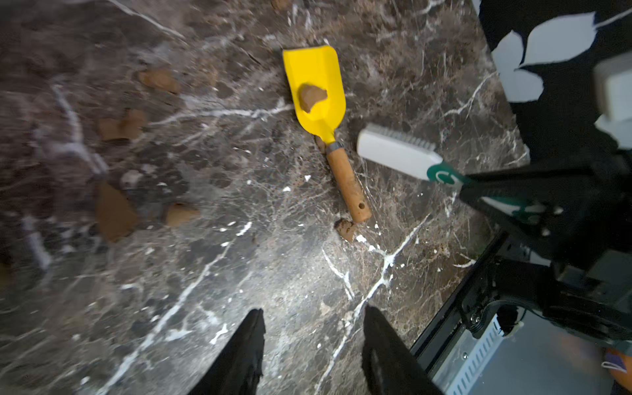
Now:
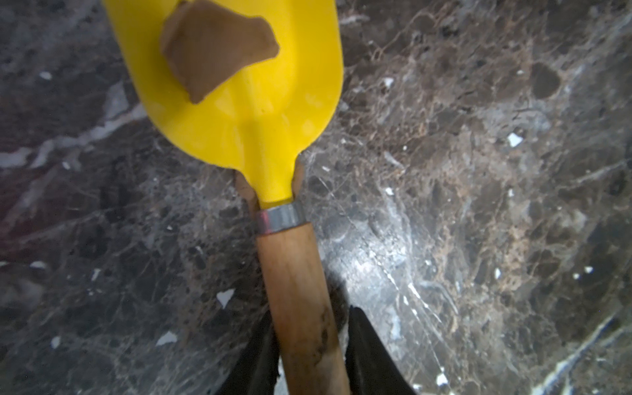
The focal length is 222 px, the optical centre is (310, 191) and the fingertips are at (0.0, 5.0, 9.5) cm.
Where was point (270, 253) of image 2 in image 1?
[332, 156]
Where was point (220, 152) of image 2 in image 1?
[313, 129]
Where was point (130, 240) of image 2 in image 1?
[279, 149]
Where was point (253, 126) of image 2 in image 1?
[321, 121]
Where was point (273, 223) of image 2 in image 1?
[333, 148]
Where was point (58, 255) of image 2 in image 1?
[255, 149]
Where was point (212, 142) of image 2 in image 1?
[311, 126]
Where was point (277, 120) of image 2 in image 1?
[328, 119]
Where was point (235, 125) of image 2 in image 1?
[317, 120]
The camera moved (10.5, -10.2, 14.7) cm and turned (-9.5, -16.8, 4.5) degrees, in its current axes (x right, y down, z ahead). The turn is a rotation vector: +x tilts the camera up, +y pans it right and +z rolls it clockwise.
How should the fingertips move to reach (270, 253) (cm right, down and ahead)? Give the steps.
Same point in image 1: (332, 156)
Lens distortion: small
Corrected for the turn = (332, 156) rotated by (9.5, 16.8, -4.5) degrees = (400, 108)
Shift in y = 108 - 253 = -145 px
Pixels from centre = 108 - 191 = -83 px
Depth = (focal length × move down - pixels from centre × move ahead) / shift = (222 × (-10.2) - (-83) × 14.7) / (-145) = (-2264.4 - (-1220.1)) / (-145) = -1044.3 / (-145) = 7.2 cm
Right of the camera = (x - centre x) × depth / focal length = (270 - 310) × 7.2 / 222 = -1.3 cm
Down from the camera = (y - centre y) × depth / focal length = (253 - 191) × 7.2 / 222 = 2.0 cm
From the fingertips = (right, down, depth) - fingertips = (-1.3, 2.0, 7.2) - (0.0, 5.0, 9.5) = (-1.3, -3.0, -2.3) cm
Is that point where the fingertips would close? no
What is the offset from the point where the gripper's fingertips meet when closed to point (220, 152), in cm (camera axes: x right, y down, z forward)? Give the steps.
Same point in image 1: (313, 129)
Lens distortion: small
Corrected for the turn = (313, 129) rotated by (9.5, 16.8, -4.5) degrees = (376, 80)
Shift in x = 376 - 220 = 156 px
Pixels from centre = 376 - 310 = 66 px
Depth = (focal length × move right - pixels from centre × move ahead) / shift = (222 × 10.5 - 66 × 14.7) / 156 = (2331 - 970.2) / 156 = 1360.8 / 156 = 8.7 cm
Right of the camera = (x - centre x) × depth / focal length = (220 - 310) × 8.7 / 222 = -3.5 cm
Down from the camera = (y - centre y) × depth / focal length = (152 - 191) × 8.7 / 222 = -1.5 cm
From the fingertips = (right, down, depth) - fingertips = (-3.5, -1.5, 8.7) - (0.0, 5.0, 9.5) = (-3.5, -6.5, -0.8) cm
Is that point where the fingertips would close? no
